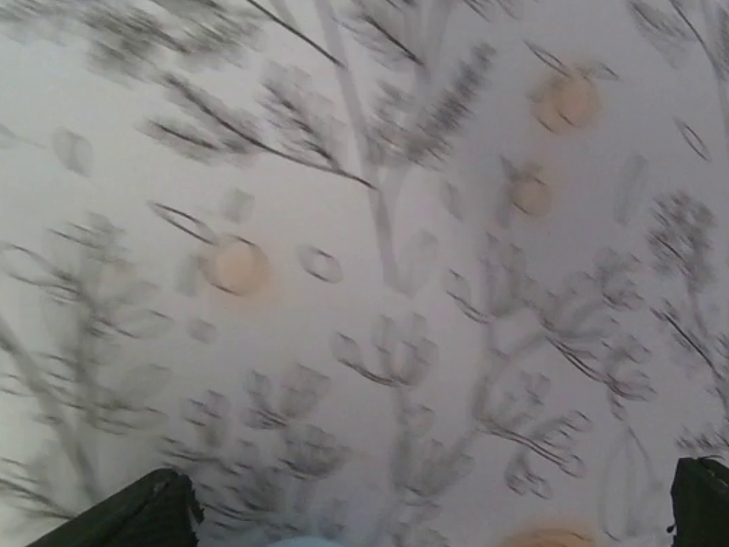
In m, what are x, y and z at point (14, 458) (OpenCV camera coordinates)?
(-0.052, 0.028, 0.093)

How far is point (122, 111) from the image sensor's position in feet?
0.300

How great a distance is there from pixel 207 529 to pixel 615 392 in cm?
8.4

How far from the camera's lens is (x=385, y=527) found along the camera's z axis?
0.360 feet

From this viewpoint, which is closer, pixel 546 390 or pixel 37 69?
pixel 37 69

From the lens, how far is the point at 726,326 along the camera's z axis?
0.125m

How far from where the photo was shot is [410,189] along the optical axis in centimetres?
10.3

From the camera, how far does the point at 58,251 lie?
0.091 m

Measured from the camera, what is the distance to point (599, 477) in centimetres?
12.1

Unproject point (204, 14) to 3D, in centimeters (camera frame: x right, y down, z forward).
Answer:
(-2.4, -3.9, 9.2)

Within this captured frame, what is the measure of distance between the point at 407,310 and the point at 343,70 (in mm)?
42

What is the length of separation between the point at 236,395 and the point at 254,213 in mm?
30

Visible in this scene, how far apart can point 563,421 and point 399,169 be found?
2.42 inches

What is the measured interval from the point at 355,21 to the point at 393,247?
3.8cm

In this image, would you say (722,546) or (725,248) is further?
(725,248)

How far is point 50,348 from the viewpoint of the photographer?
0.093 meters

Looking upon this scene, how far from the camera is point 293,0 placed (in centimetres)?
9.5

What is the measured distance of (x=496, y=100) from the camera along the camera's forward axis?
105mm

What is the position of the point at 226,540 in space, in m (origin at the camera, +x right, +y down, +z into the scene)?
(-0.023, 0.046, 0.102)

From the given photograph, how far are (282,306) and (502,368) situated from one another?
0.044 meters
